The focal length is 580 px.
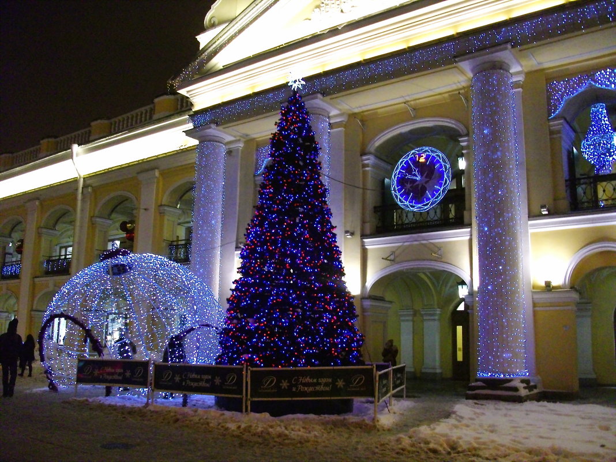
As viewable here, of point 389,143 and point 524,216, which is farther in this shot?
point 389,143

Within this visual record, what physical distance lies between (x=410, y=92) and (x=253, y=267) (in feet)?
25.4

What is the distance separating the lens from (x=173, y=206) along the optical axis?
23.0 metres

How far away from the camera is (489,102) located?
13.9m

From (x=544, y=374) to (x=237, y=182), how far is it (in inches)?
439

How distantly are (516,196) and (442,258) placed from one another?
8.38 feet

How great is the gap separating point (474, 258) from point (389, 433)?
6968 millimetres

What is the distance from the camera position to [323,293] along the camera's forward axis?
10953 mm

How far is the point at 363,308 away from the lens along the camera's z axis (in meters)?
16.2

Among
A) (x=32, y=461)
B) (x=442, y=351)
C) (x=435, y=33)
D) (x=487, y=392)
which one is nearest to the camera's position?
(x=32, y=461)

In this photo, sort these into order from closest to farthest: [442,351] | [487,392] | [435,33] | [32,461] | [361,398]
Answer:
[32,461], [361,398], [487,392], [435,33], [442,351]

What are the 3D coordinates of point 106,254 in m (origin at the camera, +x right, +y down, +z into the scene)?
(-4.64, 0.54, 13.45)

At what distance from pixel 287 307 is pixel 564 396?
265 inches

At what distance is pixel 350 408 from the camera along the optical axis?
10375mm

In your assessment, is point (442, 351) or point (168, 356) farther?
point (442, 351)

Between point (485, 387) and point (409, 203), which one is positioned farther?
point (409, 203)

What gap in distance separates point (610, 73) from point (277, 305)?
9.56 m

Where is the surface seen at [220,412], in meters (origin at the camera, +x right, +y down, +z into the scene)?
(-1.45, 3.00, 9.66)

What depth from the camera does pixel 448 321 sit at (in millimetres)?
19531

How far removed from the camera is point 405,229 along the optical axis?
52.9 ft

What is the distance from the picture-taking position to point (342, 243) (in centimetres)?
1664

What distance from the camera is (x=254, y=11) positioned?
17562 mm

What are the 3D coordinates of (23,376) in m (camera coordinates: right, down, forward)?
(-8.33, 4.28, 17.14)
